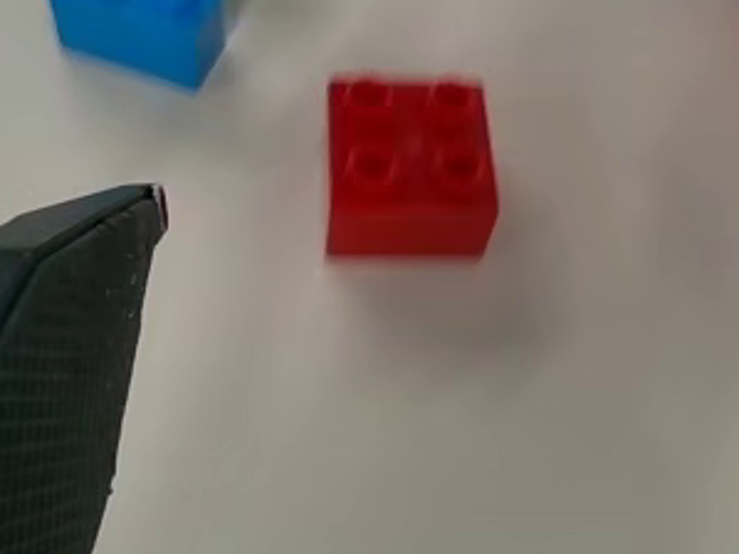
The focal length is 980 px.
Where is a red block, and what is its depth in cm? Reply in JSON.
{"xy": [413, 194], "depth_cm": 18.4}
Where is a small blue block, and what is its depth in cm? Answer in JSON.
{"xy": [144, 16], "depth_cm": 20.0}
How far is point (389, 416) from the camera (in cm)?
17.5
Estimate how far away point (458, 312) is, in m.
0.189
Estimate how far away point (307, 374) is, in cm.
17.8
